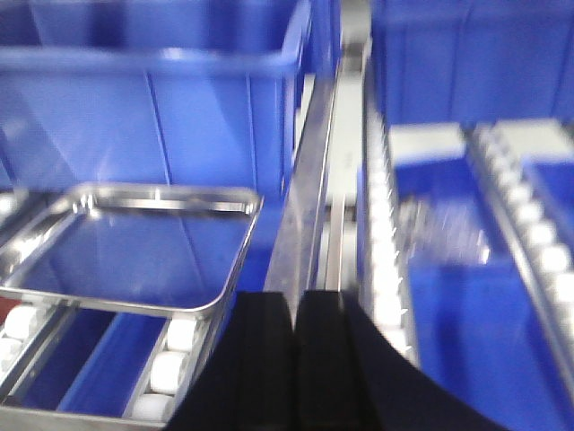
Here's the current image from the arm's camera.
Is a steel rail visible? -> Yes
